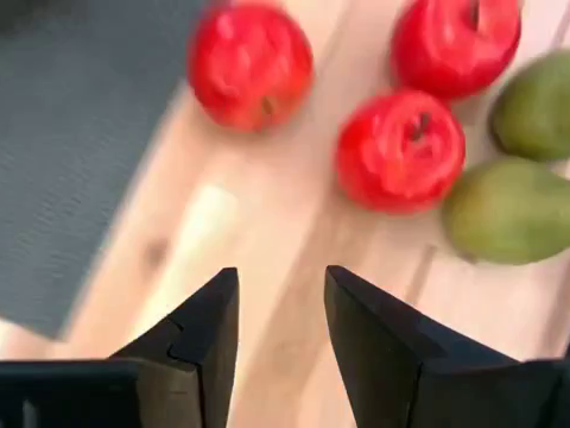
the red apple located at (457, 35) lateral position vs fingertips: right: 0.12 meters
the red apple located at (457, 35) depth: 0.24 meters
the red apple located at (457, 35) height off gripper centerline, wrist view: up: 0.08 meters
